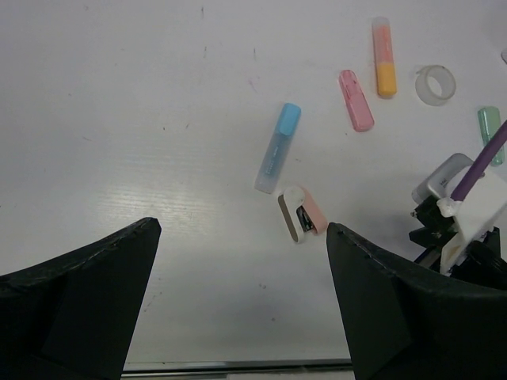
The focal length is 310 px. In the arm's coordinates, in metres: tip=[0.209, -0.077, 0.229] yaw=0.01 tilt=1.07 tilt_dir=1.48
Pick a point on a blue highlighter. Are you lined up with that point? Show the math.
Blue highlighter: at (279, 146)
Going straight down, the gripper lands at: (214, 240)
Gap right in the picture ≈ 0.074 m
Gap up in the picture ≈ 0.113 m
Picture right, in the arm's axes = (cos(yaw), sin(yaw)) = (cos(0.01), sin(0.01)) = (1.000, 0.010)
Picture up, in the arm's axes = (-sin(yaw), cos(yaw)) = (-0.010, 1.000)
Move = gap right × picture right + gap up × picture up = 0.074 × (1.000, 0.010) + 0.113 × (-0.010, 1.000) = (0.073, 0.114) m
Goal = tip + move = (0.209, -0.077) + (0.073, 0.114) = (0.282, 0.037) m
Length of the move = √(0.073² + 0.114²) = 0.135 m
Lined up (within 0.02 m)? 0.135 ≥ 0.02, so no
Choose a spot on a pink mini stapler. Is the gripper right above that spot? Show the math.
Pink mini stapler: at (303, 215)
Going straight down, the gripper lands at: (214, 240)
Gap right in the picture ≈ 0.101 m
Gap up in the picture ≈ 0.029 m
Picture right, in the arm's axes = (cos(yaw), sin(yaw)) = (cos(0.01), sin(0.01)) = (1.000, 0.010)
Picture up, in the arm's axes = (-sin(yaw), cos(yaw)) = (-0.010, 1.000)
Move = gap right × picture right + gap up × picture up = 0.101 × (1.000, 0.010) + 0.029 × (-0.010, 1.000) = (0.101, 0.030) m
Goal = tip + move = (0.209, -0.077) + (0.101, 0.030) = (0.310, -0.047) m
Length of the move = √(0.101² + 0.030²) = 0.105 m
Lined up (within 0.02 m)? 0.105 ≥ 0.02, so no
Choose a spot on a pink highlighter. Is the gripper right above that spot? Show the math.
Pink highlighter: at (360, 112)
Going straight down, the gripper lands at: (214, 240)
Gap right in the picture ≈ 0.184 m
Gap up in the picture ≈ 0.166 m
Picture right, in the arm's axes = (cos(yaw), sin(yaw)) = (cos(0.01), sin(0.01)) = (1.000, 0.010)
Picture up, in the arm's axes = (-sin(yaw), cos(yaw)) = (-0.010, 1.000)
Move = gap right × picture right + gap up × picture up = 0.184 × (1.000, 0.010) + 0.166 × (-0.010, 1.000) = (0.182, 0.168) m
Goal = tip + move = (0.209, -0.077) + (0.182, 0.168) = (0.391, 0.091) m
Length of the move = √(0.182² + 0.168²) = 0.248 m
Lined up (within 0.02 m)? 0.248 ≥ 0.02, so no
